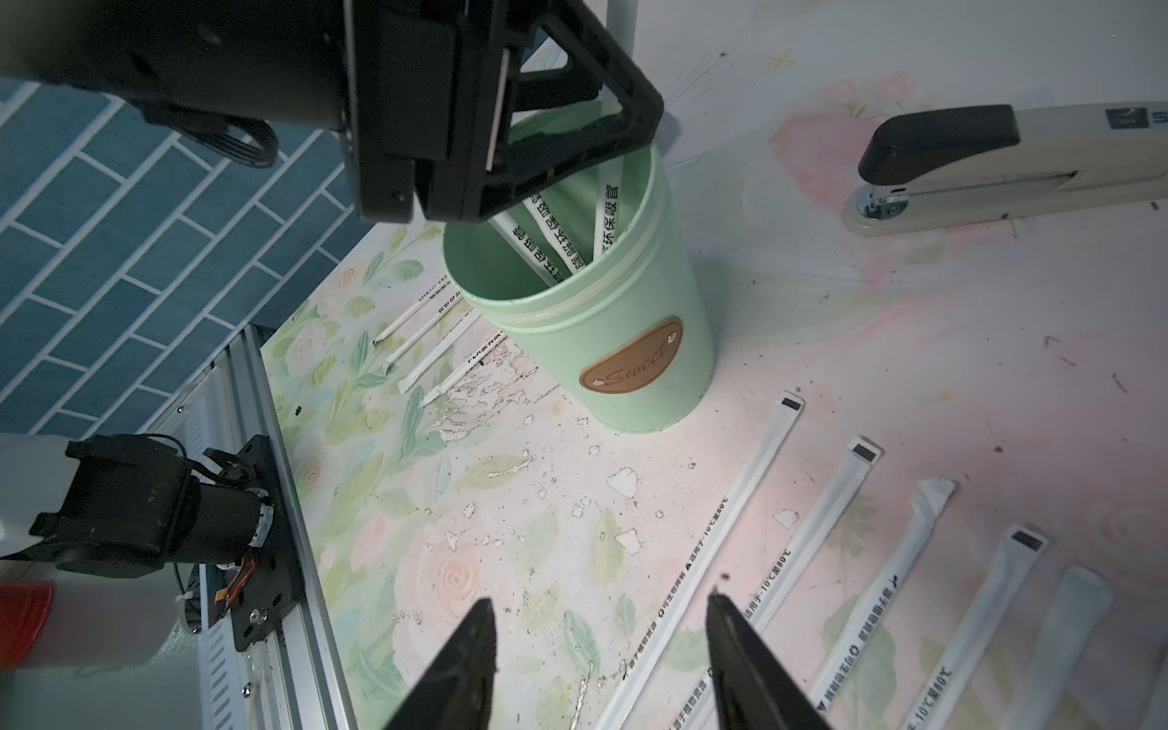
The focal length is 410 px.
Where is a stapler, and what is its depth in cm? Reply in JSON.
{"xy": [971, 163], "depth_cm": 22.4}
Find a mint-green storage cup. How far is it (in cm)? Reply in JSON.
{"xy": [602, 328], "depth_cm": 18.5}
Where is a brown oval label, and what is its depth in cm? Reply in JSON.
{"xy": [630, 368], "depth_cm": 21.7}
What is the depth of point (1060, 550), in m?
0.186
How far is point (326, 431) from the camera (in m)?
0.424
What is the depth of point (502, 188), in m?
0.140
